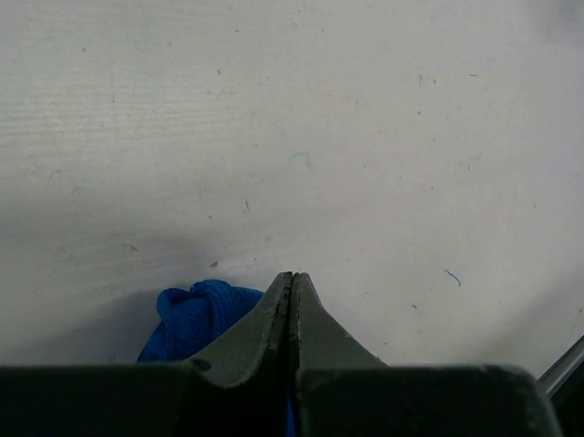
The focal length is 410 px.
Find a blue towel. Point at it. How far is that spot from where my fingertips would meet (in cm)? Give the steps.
Where the fingertips would meet: at (294, 278), depth ≈ 14.8 cm
Blue towel: at (196, 315), depth ≈ 14.0 cm
Forward = object depth - fingertip depth = 14.0 - 14.8 = -0.8 cm
Right of the fingertips ≈ -3.3 cm
Down from the fingertips ≈ 1.1 cm
Total distance = √(forward² + right² + down²) = √((-0.8)² + (-3.3)² + 1.1²) = 3.6 cm
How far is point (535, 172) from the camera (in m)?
0.361
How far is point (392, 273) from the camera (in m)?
0.244
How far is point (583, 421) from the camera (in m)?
0.417
